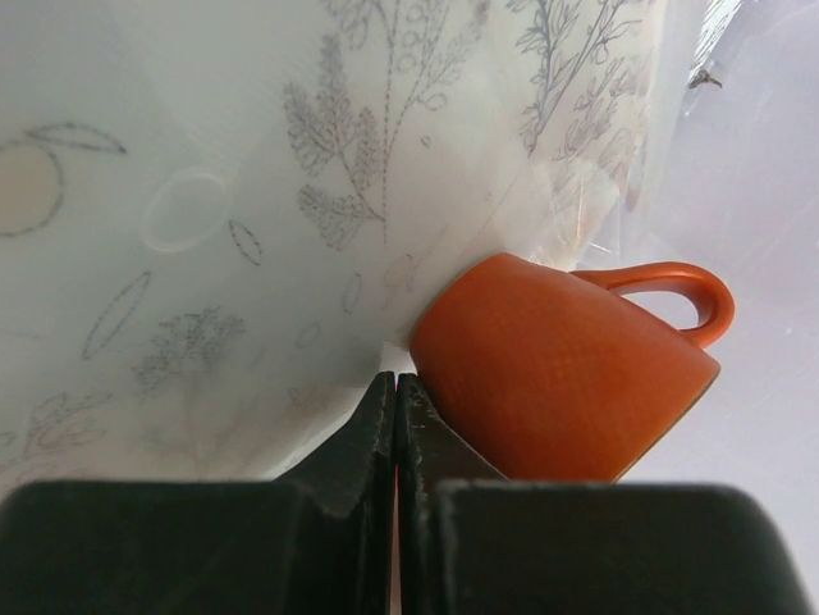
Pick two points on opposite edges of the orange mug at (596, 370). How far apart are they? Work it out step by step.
True span ≈ 6.6 cm
Edge pixels: (415, 361), (714, 377)
Apparent span = √((714 - 415)² + (377 - 361)²) = 299 px
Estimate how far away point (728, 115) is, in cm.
17.4
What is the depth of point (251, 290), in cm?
8.2
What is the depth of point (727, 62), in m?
0.167
